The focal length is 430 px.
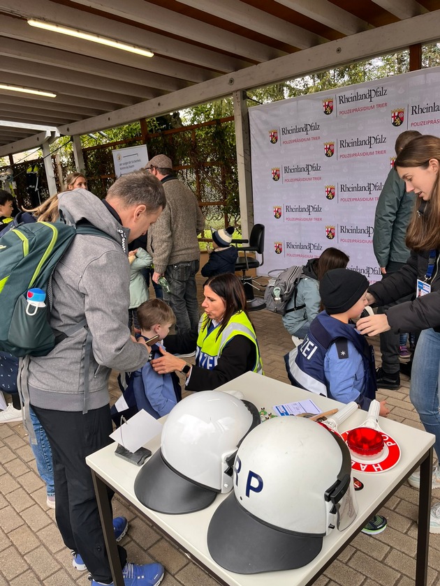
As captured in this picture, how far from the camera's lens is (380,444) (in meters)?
1.32

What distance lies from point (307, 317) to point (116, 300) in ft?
6.35

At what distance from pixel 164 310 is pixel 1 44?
14.8 ft

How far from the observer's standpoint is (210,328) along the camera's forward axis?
244 centimetres

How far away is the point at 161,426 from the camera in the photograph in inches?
58.7

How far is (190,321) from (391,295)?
2657mm

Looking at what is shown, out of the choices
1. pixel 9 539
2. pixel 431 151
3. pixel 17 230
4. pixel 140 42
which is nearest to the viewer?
pixel 17 230

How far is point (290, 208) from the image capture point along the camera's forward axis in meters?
6.24

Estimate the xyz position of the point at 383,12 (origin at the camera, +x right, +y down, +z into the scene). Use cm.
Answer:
(178, -307, 474)

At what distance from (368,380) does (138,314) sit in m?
1.26

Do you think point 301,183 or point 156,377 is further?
point 301,183

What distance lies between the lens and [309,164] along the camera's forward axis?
5840 mm

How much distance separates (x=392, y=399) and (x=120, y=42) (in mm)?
4690

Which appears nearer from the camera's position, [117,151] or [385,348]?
[385,348]

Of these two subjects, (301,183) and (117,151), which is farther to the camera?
(117,151)

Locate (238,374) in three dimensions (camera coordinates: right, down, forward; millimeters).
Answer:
(91, 405, 2145)

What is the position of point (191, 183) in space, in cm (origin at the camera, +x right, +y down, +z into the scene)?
(-53, -202, 802)

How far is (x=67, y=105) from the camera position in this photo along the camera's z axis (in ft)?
26.9

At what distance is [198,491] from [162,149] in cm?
790

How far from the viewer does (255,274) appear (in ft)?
23.5

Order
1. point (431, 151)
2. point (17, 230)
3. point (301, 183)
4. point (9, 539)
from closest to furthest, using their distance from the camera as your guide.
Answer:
point (17, 230)
point (431, 151)
point (9, 539)
point (301, 183)

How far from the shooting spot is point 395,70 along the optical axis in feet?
16.7

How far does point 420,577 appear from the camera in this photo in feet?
5.36
